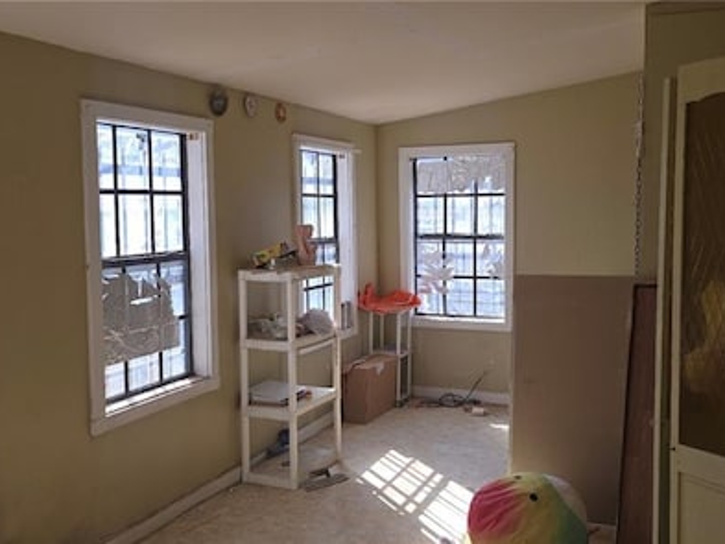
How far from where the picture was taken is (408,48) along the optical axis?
3.92 metres

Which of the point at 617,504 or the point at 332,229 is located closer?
the point at 617,504

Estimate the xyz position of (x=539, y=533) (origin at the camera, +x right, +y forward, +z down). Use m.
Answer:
(0.72, 3.09, 1.06)

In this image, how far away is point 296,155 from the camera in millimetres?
5046

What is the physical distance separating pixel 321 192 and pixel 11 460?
3.10 m

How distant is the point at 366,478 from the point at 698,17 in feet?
9.78

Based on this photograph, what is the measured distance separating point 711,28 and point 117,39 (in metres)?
2.56

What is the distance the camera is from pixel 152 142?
12.8 feet

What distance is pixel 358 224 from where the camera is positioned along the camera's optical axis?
6.05 metres

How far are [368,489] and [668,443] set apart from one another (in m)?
2.30

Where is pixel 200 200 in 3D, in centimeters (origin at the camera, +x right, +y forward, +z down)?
(-86, 414, -38)

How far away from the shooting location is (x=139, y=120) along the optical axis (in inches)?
144

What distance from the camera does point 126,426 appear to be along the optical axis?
367 centimetres

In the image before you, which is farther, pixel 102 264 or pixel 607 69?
pixel 607 69

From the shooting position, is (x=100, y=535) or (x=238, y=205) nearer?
(x=100, y=535)

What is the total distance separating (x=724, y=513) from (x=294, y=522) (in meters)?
2.27

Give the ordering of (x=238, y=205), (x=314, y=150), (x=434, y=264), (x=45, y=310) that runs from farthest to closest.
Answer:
(x=434, y=264), (x=314, y=150), (x=238, y=205), (x=45, y=310)

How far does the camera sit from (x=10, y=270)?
10.0 ft

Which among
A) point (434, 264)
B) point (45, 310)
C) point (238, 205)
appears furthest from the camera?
point (434, 264)

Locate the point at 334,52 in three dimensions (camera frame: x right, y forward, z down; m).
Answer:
(-0.14, 3.84, -1.09)

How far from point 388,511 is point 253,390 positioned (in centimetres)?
114

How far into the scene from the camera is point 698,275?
2.23 meters

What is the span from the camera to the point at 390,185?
6387 millimetres
